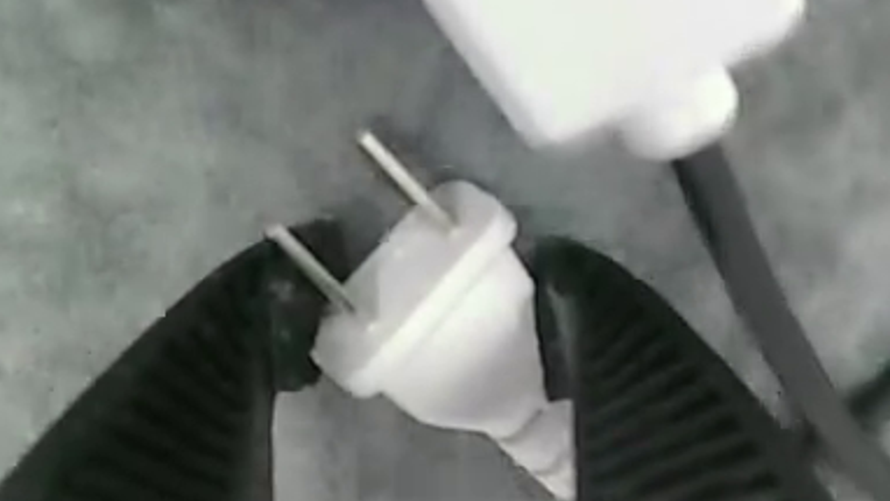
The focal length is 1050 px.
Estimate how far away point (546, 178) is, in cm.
11.4
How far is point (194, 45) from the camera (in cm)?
10.6
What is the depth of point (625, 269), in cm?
11.1
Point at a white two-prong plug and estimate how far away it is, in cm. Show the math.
Pixel: (429, 332)
Opposite edges: (400, 406), (501, 206)
Size in pixels = sqrt((501 - 400)^2 + (406 - 206)^2) = 224 px
True size ≈ 2.2 cm
Distance from the camera = focal length * true size / size in pixels = 1050 * 2.2 / 224 = 10.3 cm
